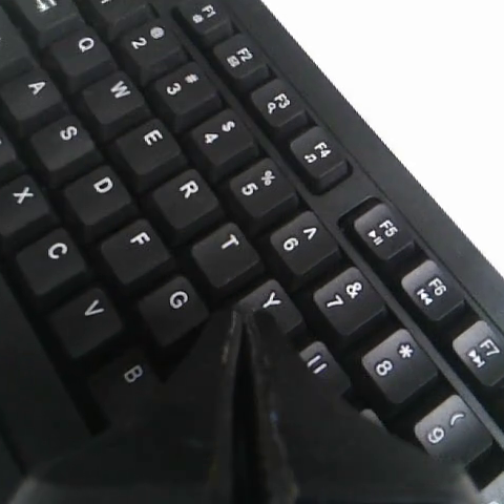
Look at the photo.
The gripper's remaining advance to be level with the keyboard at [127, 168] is 3.7 centimeters.
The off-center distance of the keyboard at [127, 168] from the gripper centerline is 3.0 centimeters to the left.
